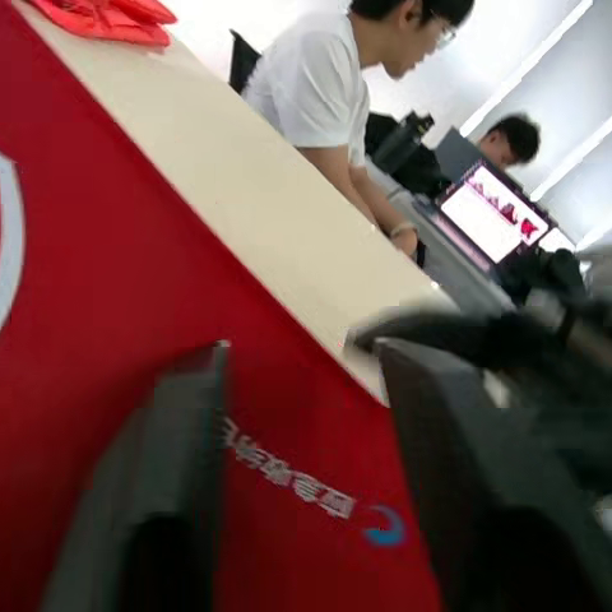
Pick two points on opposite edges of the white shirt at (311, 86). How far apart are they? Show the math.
Physical size ≈ 24.4 cm
Edges: (248, 82), (368, 91)
Apparent size = √((368 - 248)² + (91 - 82)²) = 120 px
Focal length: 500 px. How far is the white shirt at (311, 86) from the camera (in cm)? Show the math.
Distance from the camera = focal length · physical size / apparent size = 500 · 24.4 / 120 = 101.7 cm
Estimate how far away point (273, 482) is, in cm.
10.2
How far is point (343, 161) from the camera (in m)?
1.004
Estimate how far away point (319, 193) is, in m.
0.617
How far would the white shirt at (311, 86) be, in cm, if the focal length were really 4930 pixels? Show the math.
Distance from the camera = focal length · physical size / apparent size = 4930 · 24.4 / 120 = 1002.4 cm
